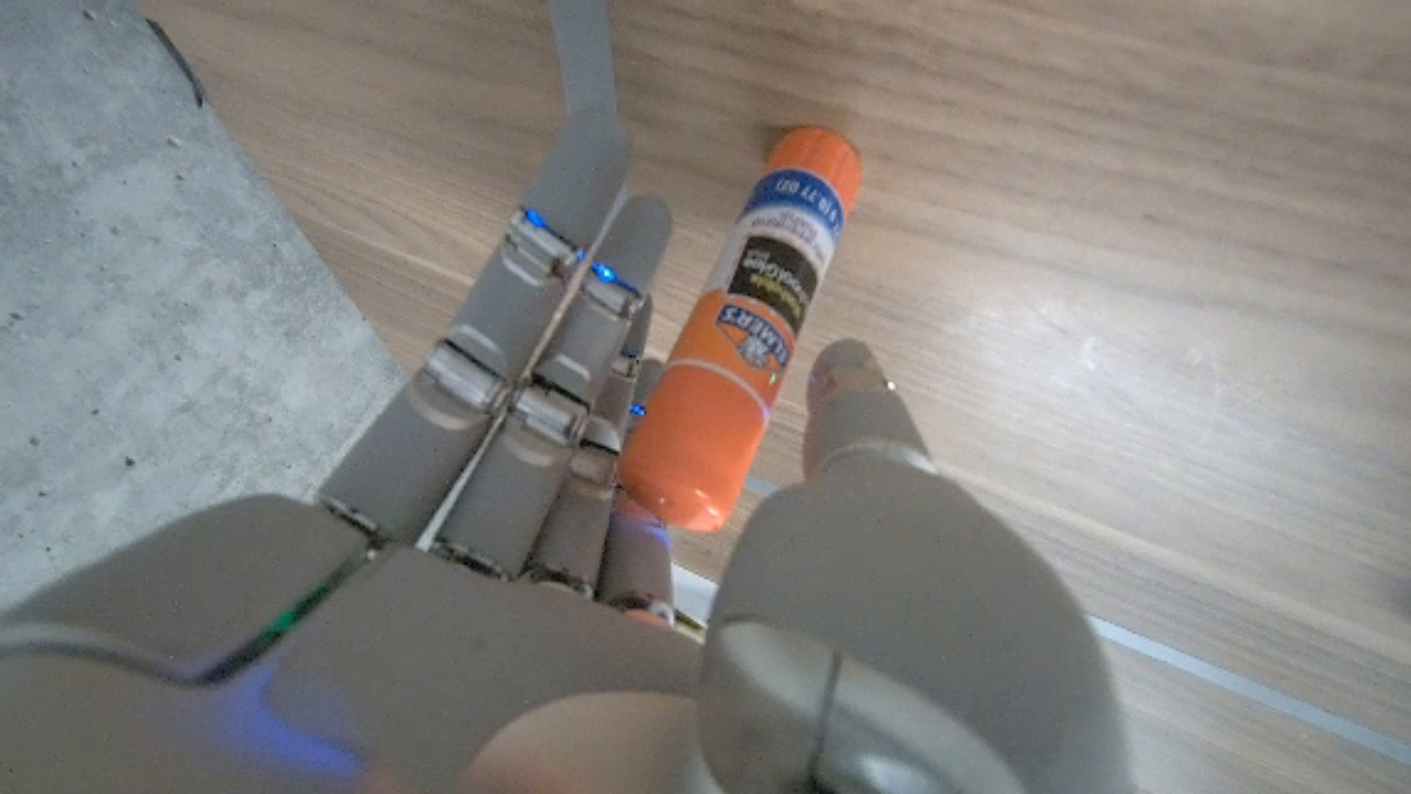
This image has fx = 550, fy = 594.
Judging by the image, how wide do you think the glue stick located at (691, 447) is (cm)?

2.3cm

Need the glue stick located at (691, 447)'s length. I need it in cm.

10.3cm

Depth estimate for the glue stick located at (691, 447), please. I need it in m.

0.110m

